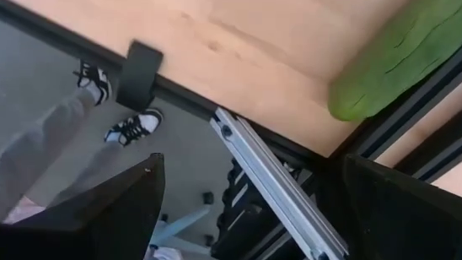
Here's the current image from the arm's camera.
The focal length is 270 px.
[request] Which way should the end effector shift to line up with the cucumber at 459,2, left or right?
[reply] Easy: right.
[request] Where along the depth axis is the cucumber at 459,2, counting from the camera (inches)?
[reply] Roughly 5.7 inches from the viewpoint.
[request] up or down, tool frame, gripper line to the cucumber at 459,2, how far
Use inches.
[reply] That's 2.4 inches up, gripper frame.
